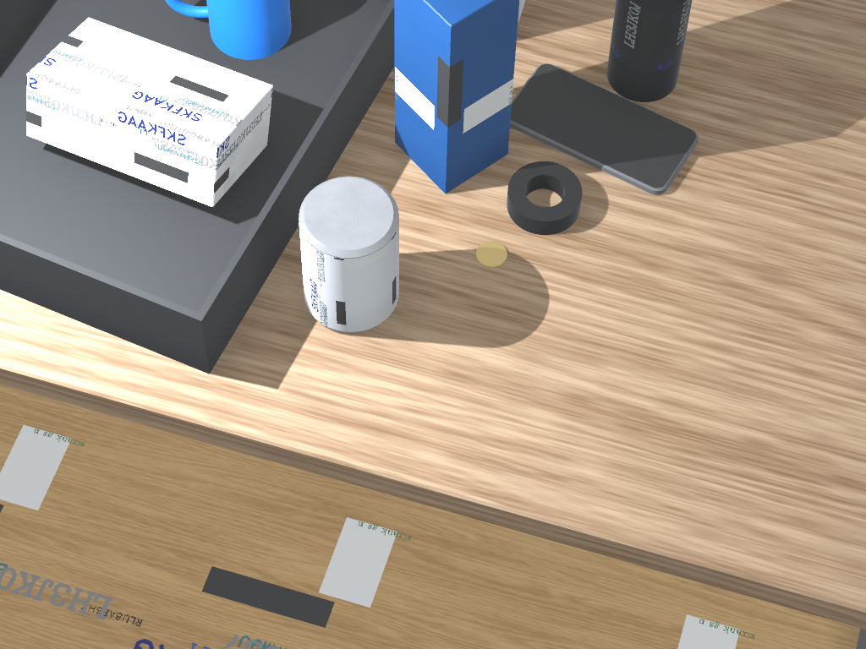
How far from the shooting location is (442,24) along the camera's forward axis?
148.9cm

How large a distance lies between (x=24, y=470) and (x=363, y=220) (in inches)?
35.86

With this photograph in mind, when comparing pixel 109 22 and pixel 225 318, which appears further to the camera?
pixel 109 22

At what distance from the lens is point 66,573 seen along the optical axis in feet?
7.274

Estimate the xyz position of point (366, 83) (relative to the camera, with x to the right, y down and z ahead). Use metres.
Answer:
(-0.054, -0.197, 1.667)

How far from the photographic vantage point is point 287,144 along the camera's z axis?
1675 millimetres

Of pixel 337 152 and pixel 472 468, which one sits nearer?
pixel 472 468

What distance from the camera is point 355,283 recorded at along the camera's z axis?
1.520m

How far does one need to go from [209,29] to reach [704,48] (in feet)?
1.380

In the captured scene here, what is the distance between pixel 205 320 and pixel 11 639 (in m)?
0.802

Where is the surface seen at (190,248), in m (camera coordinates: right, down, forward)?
(-0.191, -0.060, 1.618)

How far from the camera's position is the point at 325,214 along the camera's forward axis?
59.31 inches

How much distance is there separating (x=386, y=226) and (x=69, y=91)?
11.32 inches

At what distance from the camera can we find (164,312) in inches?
59.45

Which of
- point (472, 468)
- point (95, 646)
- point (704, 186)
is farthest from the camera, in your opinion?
point (95, 646)

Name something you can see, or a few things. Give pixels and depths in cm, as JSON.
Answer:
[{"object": "coin", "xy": [491, 254], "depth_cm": 162.0}]

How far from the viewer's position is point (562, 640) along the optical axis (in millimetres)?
2183

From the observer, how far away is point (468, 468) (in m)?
1.519
